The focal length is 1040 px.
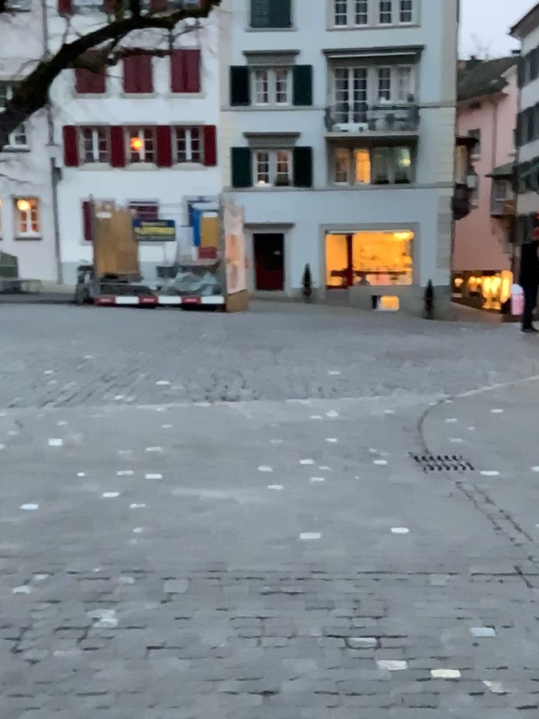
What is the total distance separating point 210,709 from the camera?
303 centimetres

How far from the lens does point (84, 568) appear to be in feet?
14.5

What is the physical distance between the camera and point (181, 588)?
13.8ft

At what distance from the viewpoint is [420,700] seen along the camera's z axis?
3118mm

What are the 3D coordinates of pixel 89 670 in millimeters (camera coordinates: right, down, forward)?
(-586, 1012, 3322)

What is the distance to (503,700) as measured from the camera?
10.2ft

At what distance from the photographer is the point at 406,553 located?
15.4 ft

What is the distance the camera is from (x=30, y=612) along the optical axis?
3.88 metres

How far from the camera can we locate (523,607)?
399 cm

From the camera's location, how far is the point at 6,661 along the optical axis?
3.41 m
